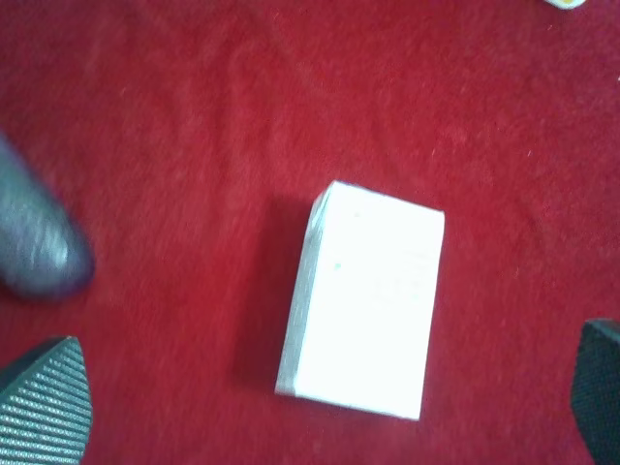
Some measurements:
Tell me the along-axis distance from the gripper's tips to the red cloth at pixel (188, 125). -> Still 22.7 cm.
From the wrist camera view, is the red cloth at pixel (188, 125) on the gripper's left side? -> Yes
